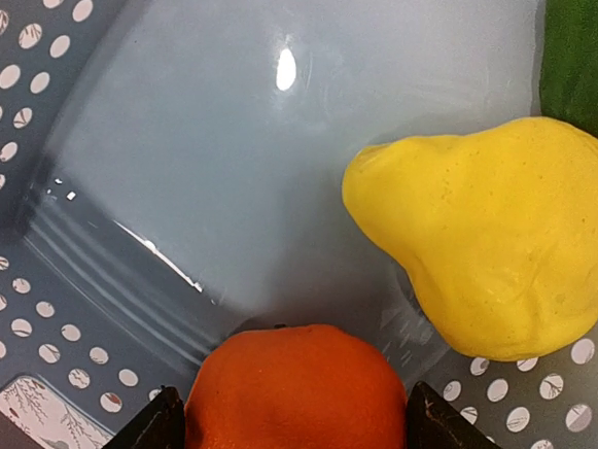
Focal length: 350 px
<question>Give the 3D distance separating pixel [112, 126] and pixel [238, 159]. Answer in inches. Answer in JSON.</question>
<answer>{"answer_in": 2.1}</answer>
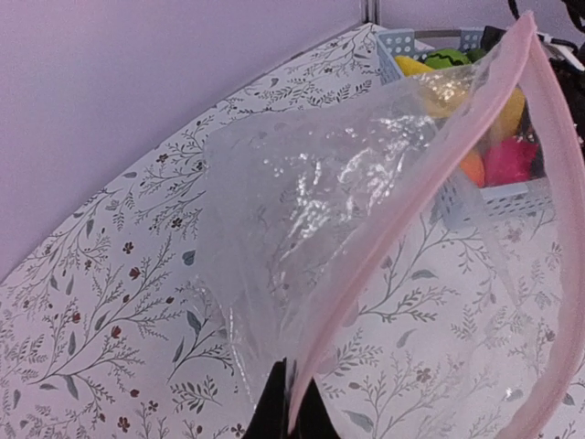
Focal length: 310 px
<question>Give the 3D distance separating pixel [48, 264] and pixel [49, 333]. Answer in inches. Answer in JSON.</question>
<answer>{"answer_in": 4.3}</answer>
